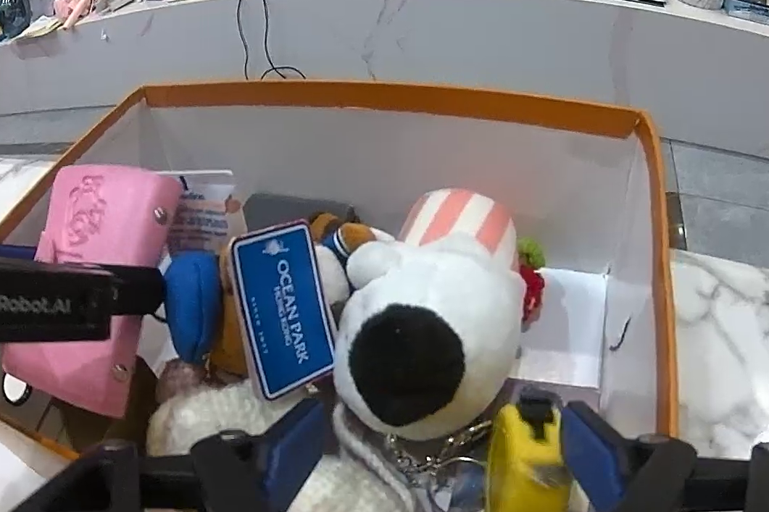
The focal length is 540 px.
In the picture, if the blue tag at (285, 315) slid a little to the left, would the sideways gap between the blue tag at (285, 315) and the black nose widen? yes
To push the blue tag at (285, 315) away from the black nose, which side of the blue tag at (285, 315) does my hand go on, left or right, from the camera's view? right
